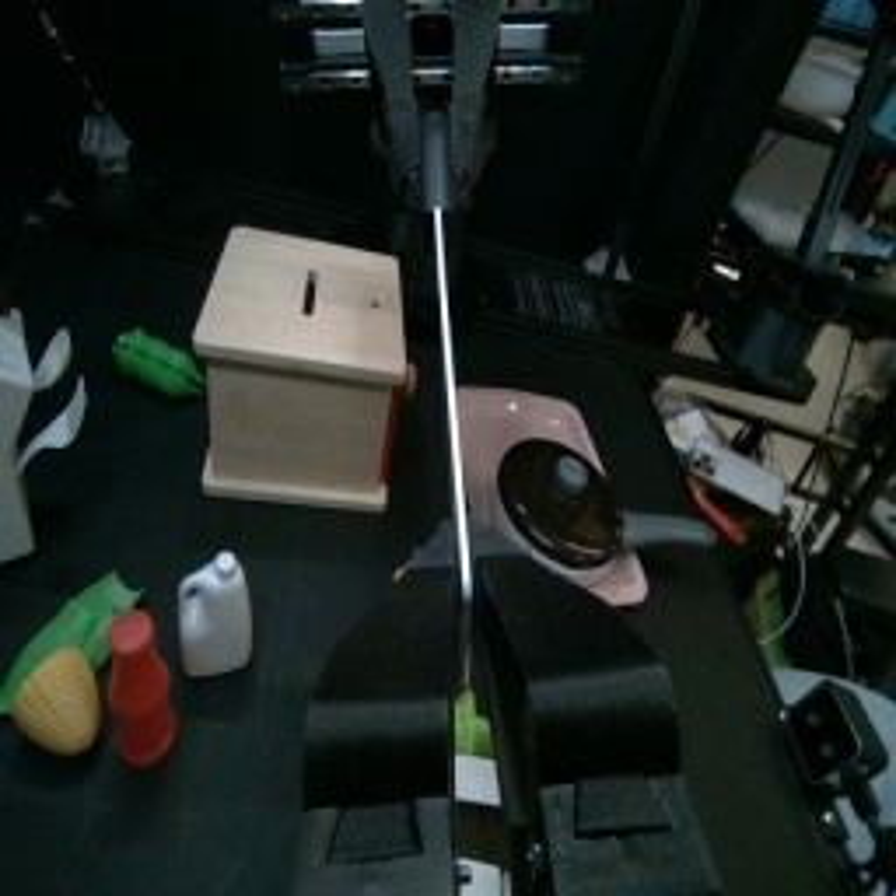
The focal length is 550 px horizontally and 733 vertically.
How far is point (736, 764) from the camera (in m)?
0.375
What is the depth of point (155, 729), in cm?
28.3
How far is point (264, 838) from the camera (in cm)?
28.3
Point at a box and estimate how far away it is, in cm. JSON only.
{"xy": [299, 344], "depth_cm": 37.3}
